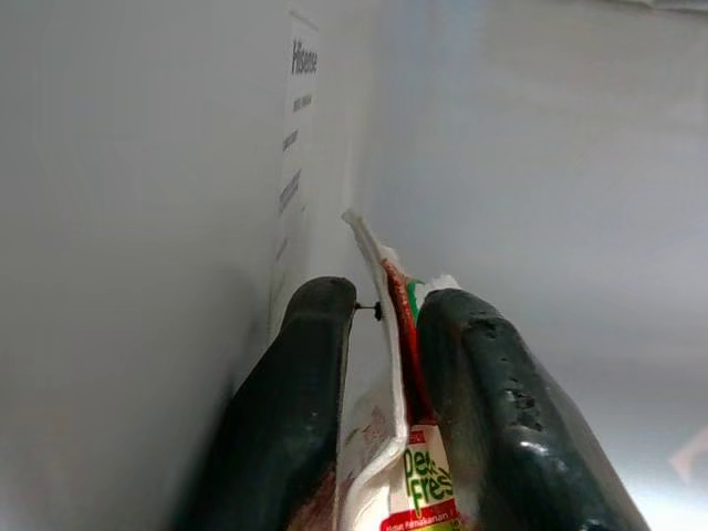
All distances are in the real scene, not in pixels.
Prompt: Distance of the spot at (201, 413) relative to the spot at (190, 490)? Reply in plain English.
Response: In the real scene, the spot at (190, 490) and the spot at (201, 413) are separated by 1.0 cm, point to point.

Prompt: What's the distance to the spot at (238, 394) from the camera position? Reply in plain English.
Response: The camera depth at the spot at (238, 394) is 6.4 cm.

Prompt: please estimate depth for the spot at (216, 414)
Reply in plain English.
Response: From where the picture was taken, the spot at (216, 414) is about 6.6 cm away.

Prompt: Which one is deeper in the image, the spot at (190, 490) or the spot at (371, 505)? Reply in plain English.
Response: In terms of distance to the camera, between the spot at (371, 505) and the spot at (190, 490) the larger belongs to the spot at (371, 505).

Prompt: At what distance from the camera does the spot at (201, 413) appear? Reply in plain English.
Response: The spot at (201, 413) is at a depth of 6.2 cm.

Prompt: In terms of distance from the camera, by what margin does the spot at (396, 302) exceed the spot at (311, 339)? Reply in plain English.
Response: The front-to-back separation from the spot at (311, 339) back to the spot at (396, 302) is 3.0 cm.

Prompt: If you stretched a string from the spot at (396, 302) straight to the spot at (216, 414), how long would it be? Reply in plain English.
Response: The 3D distance between the spot at (396, 302) and the spot at (216, 414) comes to 4.7 cm.

